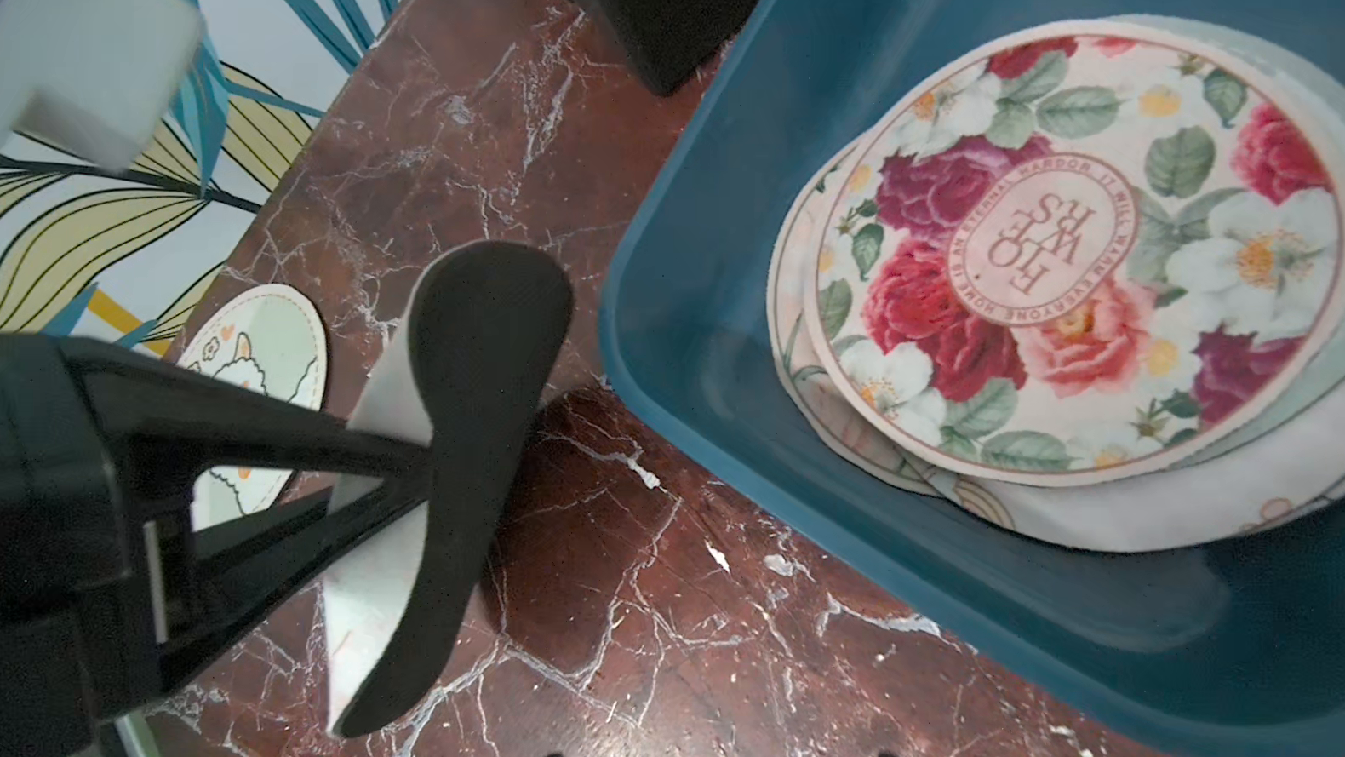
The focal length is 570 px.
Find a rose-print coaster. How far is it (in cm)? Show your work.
Position in the image: (1009, 345)
Edge pixels: (951, 65), (1206, 443)
Apparent size = √((1206 - 951)² + (443 - 65)²) = 456 px
Physical size ≈ 17.5 cm
Depth = focal length · physical size / apparent size = 570 · 17.5 / 456 = 21.9 cm
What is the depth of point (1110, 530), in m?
0.190
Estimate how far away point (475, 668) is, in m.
0.284
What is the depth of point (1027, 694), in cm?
20.2
